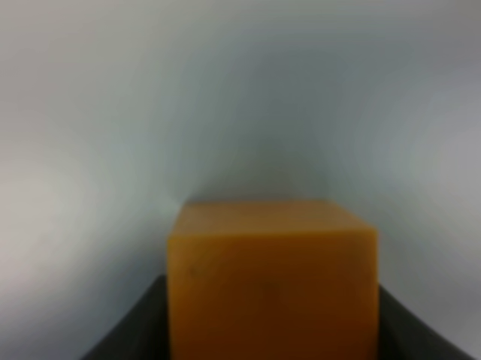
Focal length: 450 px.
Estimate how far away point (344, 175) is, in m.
0.13
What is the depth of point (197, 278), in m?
0.09
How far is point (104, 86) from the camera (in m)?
0.11
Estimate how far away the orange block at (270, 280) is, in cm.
9.4
